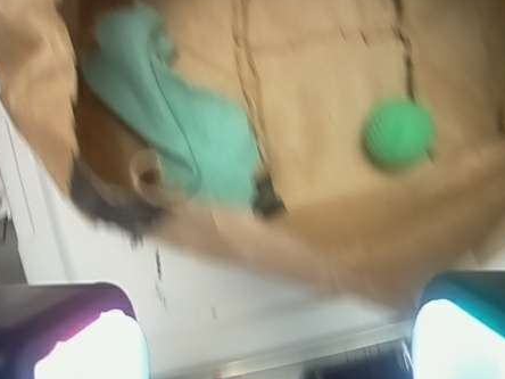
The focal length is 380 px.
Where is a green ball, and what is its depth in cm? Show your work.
Location: (400, 128)
Edge pixels: (364, 134), (433, 134)
Size in the image = 433 - 364 = 69 px
True size ≈ 4.3 cm
Distance from the camera = focal length · true size / size in the image = 380 · 4.3 / 69 = 23.7 cm
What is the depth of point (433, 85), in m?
0.237
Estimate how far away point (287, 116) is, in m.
0.239
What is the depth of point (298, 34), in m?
0.237
